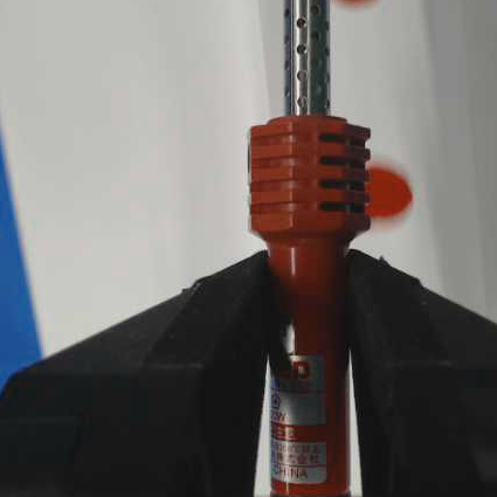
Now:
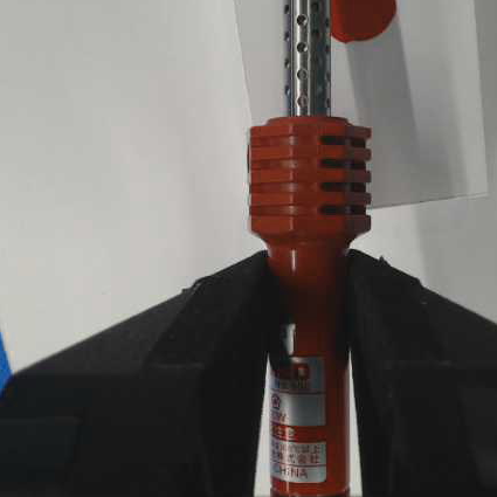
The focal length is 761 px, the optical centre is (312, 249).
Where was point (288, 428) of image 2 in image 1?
moved
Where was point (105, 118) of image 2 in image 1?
[164, 257]
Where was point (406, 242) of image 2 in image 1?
hidden
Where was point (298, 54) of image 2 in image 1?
moved
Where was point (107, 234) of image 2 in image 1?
hidden
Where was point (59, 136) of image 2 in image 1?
[123, 270]
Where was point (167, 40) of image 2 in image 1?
[222, 195]
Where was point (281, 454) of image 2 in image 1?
moved
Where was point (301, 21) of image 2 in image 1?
moved
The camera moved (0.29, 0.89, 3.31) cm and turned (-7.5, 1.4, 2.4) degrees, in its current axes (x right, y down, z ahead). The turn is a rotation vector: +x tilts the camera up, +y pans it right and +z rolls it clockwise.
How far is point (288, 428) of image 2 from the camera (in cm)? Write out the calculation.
In image 1: it moved, so can't triangulate
Depth by eye ≈ 14.8 cm
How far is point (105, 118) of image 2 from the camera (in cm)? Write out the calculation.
In image 1: (164, 257)
Lens distortion: small
Corrected for the turn = (164, 257) rotated by (7.5, -1.4, -2.4) degrees = (142, 163)
Disparity in y = 163 - 118 = 45 px
Pixels from centre = 163 - 249 = -86 px
Depth = (focal length × move down - pixels from centre × move ahead) / disparity = (761 × 0.89 - (-86) × 3.31) / 45 = (677.29 - (-284.66)) / 45 = 961.95 / 45 = 21.4 cm
